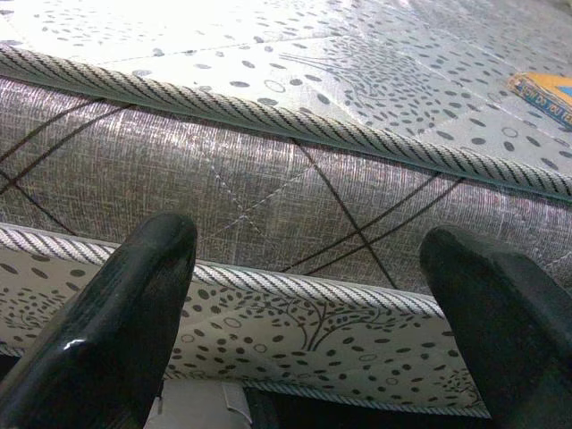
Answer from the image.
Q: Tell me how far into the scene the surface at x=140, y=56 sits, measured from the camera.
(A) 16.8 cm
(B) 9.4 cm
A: A
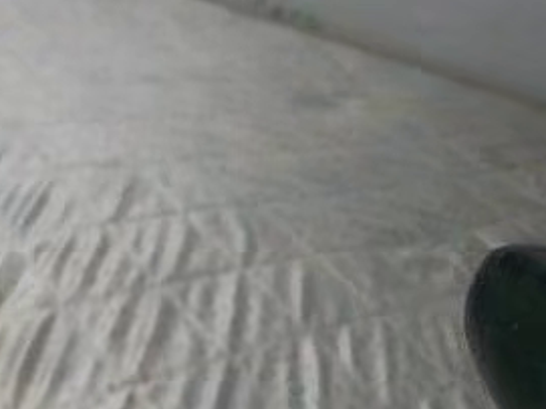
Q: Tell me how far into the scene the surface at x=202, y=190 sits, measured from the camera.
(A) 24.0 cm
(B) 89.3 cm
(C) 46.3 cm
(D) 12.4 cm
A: B
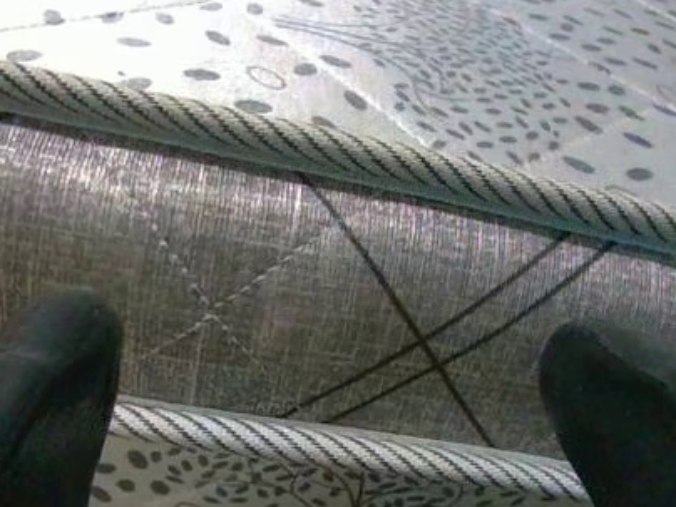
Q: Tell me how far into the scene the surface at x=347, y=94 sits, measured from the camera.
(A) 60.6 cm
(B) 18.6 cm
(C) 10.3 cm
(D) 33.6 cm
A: B
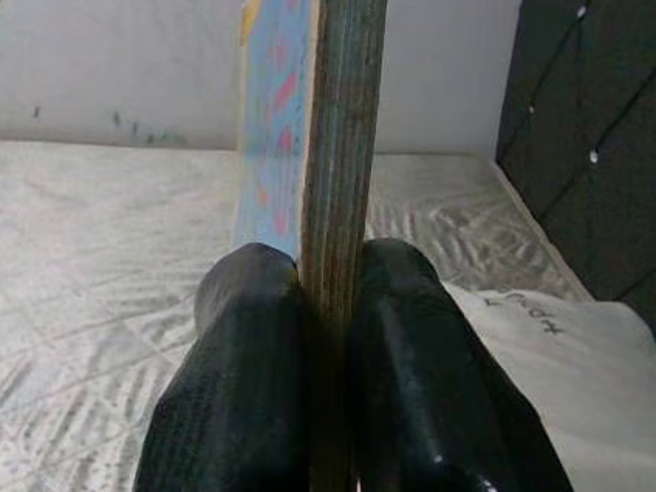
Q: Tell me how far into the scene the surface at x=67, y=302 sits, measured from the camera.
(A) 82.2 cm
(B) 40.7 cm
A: A
